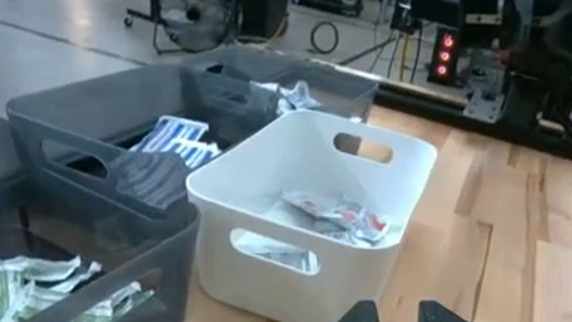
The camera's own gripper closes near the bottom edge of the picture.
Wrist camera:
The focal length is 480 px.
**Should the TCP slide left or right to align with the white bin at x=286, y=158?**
Left!

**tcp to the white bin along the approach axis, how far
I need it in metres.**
Roughly 0.281 meters.

